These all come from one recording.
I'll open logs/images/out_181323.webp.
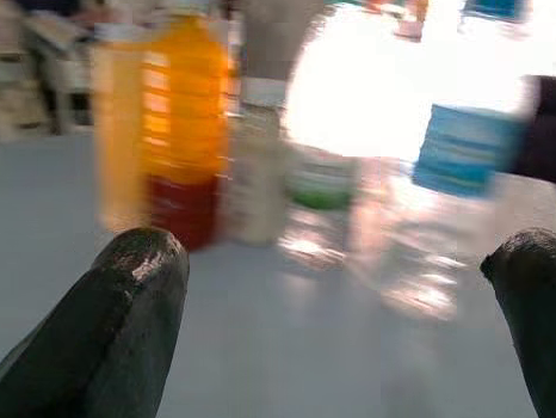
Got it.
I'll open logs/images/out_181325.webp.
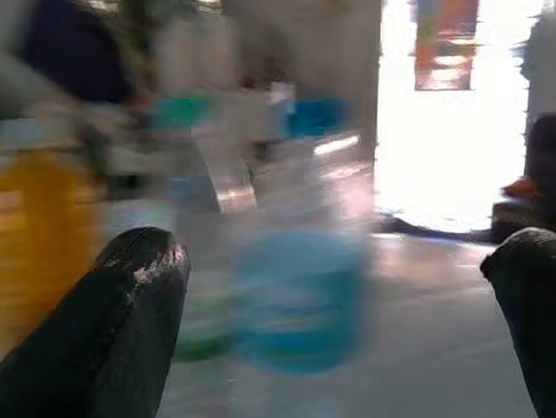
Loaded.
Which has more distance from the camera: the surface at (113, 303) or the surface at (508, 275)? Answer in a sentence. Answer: Of the surface at (508, 275) and the surface at (113, 303), the one sitting further away is the surface at (508, 275).
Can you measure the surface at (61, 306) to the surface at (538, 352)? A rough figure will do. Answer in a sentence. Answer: As the crow flies, the surface at (61, 306) to the surface at (538, 352) is 77 millimetres.
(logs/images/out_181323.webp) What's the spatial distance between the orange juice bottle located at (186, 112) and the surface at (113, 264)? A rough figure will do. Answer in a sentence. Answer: The segment joining the orange juice bottle located at (186, 112) and the surface at (113, 264) has a length of 308 millimetres.
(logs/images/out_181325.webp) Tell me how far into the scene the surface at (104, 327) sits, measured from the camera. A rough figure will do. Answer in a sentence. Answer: The surface at (104, 327) is at a depth of 65 millimetres.
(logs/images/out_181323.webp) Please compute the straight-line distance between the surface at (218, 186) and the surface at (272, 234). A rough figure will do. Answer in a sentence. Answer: The surface at (218, 186) and the surface at (272, 234) sit about 62 millimetres from each other.
